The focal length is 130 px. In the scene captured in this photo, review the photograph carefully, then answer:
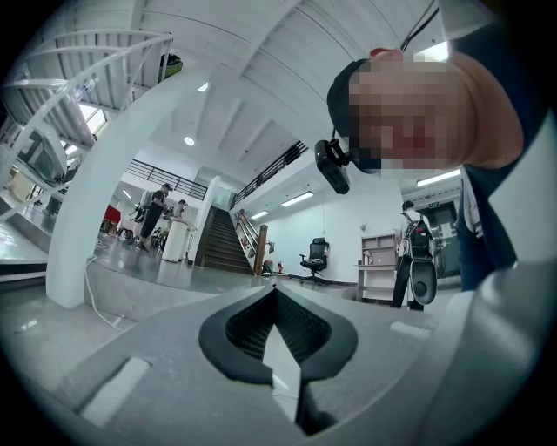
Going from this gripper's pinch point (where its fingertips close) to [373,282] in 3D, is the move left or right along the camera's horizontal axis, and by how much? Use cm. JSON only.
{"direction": "right", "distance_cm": 182.7}

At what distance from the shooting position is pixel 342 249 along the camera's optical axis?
287.7cm

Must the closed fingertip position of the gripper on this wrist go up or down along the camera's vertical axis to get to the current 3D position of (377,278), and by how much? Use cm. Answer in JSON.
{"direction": "down", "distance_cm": 102.1}

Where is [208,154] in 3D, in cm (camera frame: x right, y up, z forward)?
(-397.3, 388.1, 662.2)

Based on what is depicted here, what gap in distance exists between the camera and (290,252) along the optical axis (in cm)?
423.0

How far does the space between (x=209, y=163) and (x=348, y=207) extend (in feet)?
24.43

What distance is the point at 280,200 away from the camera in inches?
190.95

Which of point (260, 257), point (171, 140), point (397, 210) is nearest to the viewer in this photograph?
point (397, 210)

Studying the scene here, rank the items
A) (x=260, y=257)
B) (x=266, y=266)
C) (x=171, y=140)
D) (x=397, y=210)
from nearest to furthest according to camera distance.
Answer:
(x=397, y=210), (x=260, y=257), (x=266, y=266), (x=171, y=140)

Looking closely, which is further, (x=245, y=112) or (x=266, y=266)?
(x=245, y=112)

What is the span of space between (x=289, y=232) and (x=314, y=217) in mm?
1093

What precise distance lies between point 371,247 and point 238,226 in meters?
4.51

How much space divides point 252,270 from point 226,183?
21.313 feet

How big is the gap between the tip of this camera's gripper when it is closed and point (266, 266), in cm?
393.8

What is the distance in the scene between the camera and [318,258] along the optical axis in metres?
3.15

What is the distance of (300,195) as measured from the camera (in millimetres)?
3655

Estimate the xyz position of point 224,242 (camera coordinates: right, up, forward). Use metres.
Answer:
(-1.574, -0.638, 3.785)

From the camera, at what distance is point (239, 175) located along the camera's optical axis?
783.2 centimetres

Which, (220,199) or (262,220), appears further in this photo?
(220,199)

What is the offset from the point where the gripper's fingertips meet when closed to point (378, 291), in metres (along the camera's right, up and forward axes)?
(1.836, -1.224, 1.769)

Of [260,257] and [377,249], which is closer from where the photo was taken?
[377,249]

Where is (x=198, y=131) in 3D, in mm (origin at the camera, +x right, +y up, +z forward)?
(-4106, 4712, 5504)

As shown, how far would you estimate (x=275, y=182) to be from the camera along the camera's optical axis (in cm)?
369.5

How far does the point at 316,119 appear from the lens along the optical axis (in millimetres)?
1899

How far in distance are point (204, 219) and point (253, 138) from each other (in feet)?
16.97

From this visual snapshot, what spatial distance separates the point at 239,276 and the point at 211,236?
206.7 cm

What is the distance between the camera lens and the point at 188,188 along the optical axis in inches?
234.75
